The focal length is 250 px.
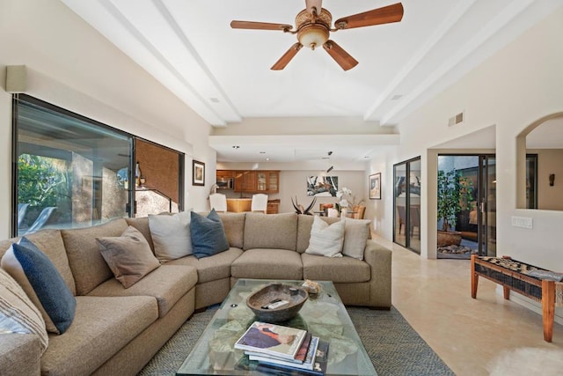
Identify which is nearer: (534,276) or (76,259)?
(76,259)

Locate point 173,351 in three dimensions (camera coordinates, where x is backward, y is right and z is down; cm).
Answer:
(-183, -78, 118)

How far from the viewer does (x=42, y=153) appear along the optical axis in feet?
7.22

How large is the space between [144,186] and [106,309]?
3.32 metres

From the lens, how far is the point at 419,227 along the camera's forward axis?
490 cm

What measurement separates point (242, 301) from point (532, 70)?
11.4ft

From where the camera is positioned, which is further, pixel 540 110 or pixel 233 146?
pixel 233 146

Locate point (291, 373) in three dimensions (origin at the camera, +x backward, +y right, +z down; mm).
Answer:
(-1122, 45, 818)

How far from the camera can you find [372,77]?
12.7 feet

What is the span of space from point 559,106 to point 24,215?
15.1 ft

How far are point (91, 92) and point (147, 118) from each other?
3.28ft

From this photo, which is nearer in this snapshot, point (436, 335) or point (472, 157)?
point (436, 335)

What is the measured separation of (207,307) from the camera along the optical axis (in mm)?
2512

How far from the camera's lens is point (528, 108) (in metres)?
2.57

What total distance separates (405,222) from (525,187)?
283 centimetres

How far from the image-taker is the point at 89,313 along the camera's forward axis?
4.76 ft

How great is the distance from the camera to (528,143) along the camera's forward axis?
2.76m

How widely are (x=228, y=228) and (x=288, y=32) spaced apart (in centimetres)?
229

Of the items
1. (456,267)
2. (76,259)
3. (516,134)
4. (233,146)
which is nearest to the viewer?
(76,259)

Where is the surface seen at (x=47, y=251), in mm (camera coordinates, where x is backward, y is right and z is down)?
(-1604, -1472, 399)

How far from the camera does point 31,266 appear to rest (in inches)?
50.6

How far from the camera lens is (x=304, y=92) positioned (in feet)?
14.8

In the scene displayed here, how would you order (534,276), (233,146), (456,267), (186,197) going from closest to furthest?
(534,276) < (456,267) < (186,197) < (233,146)
